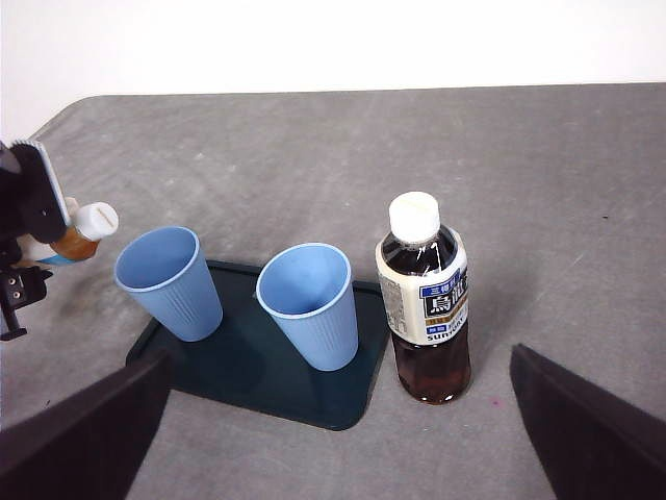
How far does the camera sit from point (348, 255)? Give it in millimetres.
557
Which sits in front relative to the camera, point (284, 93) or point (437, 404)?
point (437, 404)
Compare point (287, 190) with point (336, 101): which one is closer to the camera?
point (287, 190)
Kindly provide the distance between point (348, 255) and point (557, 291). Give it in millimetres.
227
